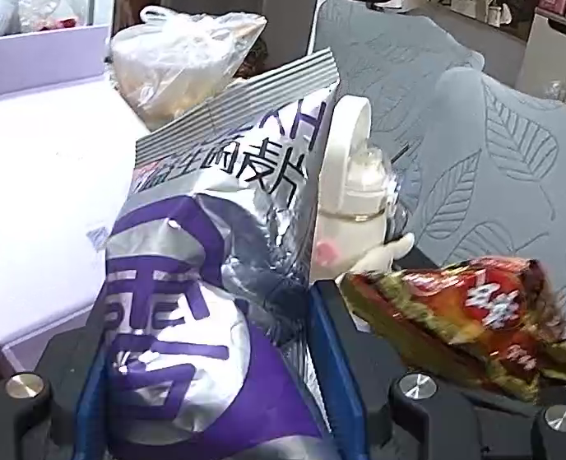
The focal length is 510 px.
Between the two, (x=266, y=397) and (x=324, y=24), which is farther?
(x=324, y=24)

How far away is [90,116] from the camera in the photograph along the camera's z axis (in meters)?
0.435

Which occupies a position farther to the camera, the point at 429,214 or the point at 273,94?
the point at 429,214

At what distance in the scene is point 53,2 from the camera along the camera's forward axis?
634mm

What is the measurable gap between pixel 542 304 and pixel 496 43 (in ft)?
7.915

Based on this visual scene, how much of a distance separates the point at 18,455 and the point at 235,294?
5.1 cm

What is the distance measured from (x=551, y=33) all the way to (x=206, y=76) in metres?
1.543

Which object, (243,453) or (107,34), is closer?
(243,453)

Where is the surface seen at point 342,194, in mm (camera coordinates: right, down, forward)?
(44, -26, 373)

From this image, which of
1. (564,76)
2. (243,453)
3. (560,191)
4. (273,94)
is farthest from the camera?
(564,76)

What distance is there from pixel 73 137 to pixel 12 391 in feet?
1.241

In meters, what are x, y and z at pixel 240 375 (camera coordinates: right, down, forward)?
(-0.007, 0.025, 0.085)

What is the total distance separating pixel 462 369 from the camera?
15.1 centimetres

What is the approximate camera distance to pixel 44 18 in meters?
0.630

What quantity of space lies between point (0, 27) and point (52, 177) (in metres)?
0.225

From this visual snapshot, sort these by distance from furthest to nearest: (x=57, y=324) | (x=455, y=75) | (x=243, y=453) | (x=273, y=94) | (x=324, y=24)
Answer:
(x=324, y=24) → (x=455, y=75) → (x=57, y=324) → (x=273, y=94) → (x=243, y=453)

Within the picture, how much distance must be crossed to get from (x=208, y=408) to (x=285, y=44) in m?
2.458

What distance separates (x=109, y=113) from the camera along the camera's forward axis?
0.451 metres

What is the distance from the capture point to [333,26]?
3.385 feet

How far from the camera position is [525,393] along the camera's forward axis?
0.460ft

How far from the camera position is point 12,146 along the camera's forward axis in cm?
37.0

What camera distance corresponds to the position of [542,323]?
156 millimetres

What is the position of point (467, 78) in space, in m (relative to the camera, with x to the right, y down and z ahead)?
(0.254, -0.194, 0.628)
